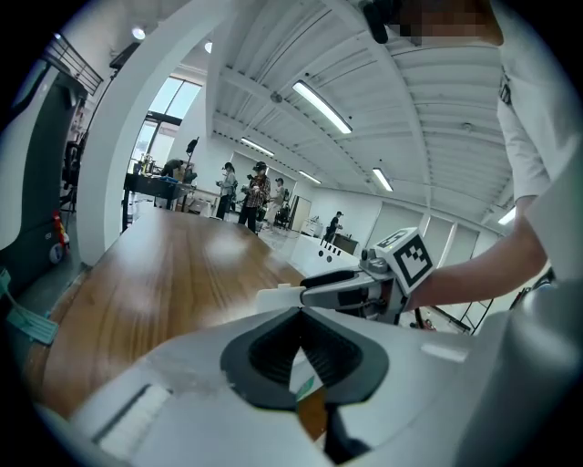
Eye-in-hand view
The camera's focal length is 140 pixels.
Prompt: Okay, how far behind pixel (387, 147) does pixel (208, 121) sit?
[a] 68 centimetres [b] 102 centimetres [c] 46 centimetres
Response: [a] 68 centimetres

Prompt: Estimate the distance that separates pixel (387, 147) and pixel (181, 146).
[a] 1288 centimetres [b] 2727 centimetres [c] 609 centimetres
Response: [c] 609 centimetres

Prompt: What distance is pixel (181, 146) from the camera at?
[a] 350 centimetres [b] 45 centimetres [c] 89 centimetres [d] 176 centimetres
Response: [a] 350 centimetres

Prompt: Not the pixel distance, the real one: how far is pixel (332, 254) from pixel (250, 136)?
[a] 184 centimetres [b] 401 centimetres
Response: [b] 401 centimetres

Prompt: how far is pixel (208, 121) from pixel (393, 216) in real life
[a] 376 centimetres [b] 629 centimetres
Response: [b] 629 centimetres

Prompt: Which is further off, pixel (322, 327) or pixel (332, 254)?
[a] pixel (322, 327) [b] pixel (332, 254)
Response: [b] pixel (332, 254)

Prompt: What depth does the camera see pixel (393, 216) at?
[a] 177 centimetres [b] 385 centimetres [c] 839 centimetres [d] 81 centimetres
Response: [b] 385 centimetres

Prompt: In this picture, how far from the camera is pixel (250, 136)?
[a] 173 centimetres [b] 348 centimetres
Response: [b] 348 centimetres

